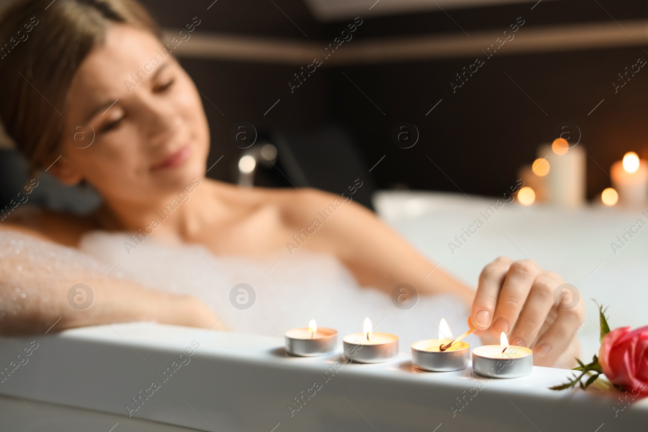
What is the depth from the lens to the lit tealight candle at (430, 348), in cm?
98.3
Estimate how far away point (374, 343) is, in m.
1.005
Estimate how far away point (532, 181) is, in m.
2.707
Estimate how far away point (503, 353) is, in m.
0.969
